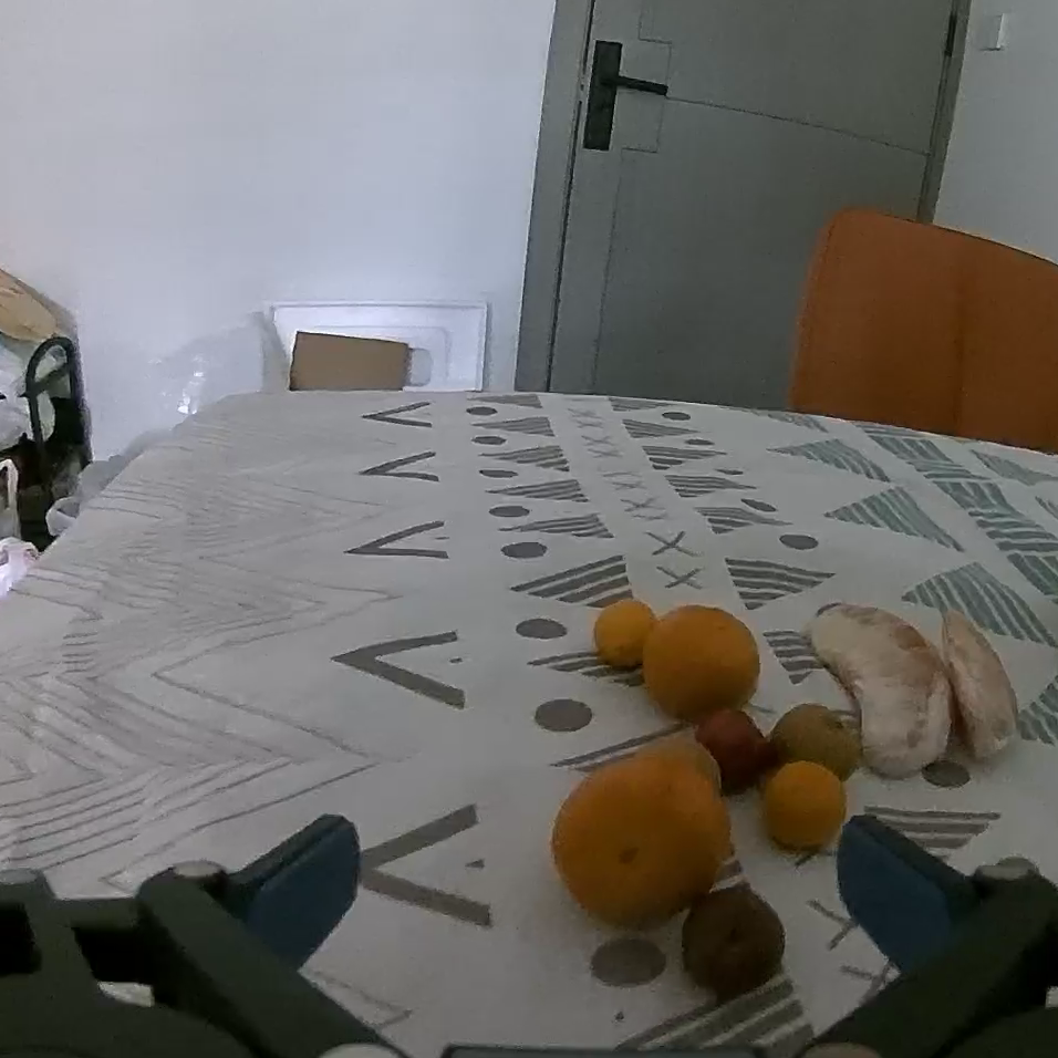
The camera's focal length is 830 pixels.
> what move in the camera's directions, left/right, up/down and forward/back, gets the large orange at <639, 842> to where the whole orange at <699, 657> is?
0.9 inches right, 1.6 inches up, 2.8 inches forward
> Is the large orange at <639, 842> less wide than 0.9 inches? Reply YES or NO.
NO
